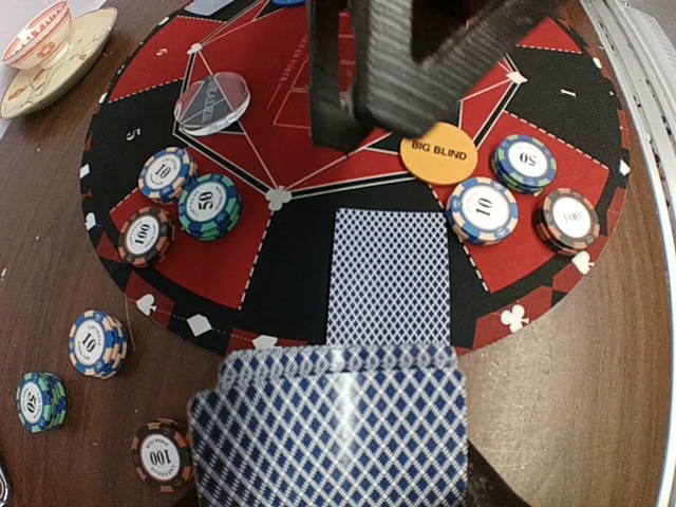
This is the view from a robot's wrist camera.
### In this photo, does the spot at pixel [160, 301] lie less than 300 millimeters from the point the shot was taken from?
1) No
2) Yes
2)

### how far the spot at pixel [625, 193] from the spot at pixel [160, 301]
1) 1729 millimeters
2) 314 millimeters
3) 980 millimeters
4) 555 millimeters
2)

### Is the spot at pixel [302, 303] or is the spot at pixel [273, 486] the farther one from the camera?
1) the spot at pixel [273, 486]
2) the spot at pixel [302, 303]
2)

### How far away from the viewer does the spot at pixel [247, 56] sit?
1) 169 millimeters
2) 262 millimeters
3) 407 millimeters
2)

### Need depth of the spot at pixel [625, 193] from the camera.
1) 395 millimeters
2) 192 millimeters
2)

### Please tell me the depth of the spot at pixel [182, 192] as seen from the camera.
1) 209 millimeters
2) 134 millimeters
1)

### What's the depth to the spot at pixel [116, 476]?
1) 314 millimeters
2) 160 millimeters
2)

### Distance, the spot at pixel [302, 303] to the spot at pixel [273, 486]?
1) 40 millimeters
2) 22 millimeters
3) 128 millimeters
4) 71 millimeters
3)

